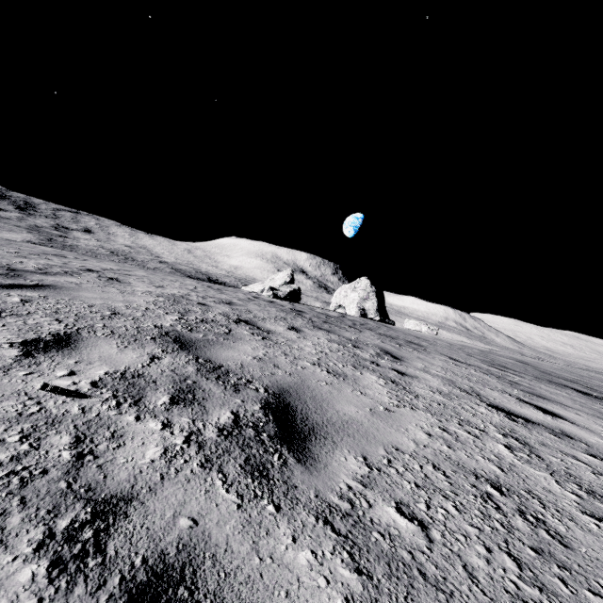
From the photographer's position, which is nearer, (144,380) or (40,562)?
(40,562)

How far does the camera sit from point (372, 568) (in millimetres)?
1128

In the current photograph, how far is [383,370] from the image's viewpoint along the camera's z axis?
4.34 metres

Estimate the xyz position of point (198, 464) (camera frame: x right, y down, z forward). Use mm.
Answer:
(-492, 779, 1438)

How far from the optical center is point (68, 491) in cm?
112

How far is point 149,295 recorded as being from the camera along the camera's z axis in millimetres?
5812

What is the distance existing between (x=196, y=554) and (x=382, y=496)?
0.97 m

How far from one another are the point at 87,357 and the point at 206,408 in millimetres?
1080

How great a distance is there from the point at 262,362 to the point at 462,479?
209 cm

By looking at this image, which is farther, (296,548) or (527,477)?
(527,477)

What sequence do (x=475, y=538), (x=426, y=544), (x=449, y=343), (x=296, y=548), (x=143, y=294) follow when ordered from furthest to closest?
1. (x=449, y=343)
2. (x=143, y=294)
3. (x=475, y=538)
4. (x=426, y=544)
5. (x=296, y=548)

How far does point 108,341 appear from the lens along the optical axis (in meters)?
2.74

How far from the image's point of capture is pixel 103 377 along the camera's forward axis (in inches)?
80.6

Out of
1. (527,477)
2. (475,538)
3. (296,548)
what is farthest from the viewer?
(527,477)

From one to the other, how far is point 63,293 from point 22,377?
2843 mm

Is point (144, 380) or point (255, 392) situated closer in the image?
point (144, 380)

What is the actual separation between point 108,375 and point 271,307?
7600mm

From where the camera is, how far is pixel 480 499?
1750 mm

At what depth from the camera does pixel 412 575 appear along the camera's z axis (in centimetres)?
114

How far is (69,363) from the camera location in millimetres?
2121

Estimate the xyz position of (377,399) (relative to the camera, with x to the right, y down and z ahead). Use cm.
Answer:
(76, 99, 304)

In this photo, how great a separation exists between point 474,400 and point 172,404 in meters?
3.66

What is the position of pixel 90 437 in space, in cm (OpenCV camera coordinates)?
(-100, 65, 143)
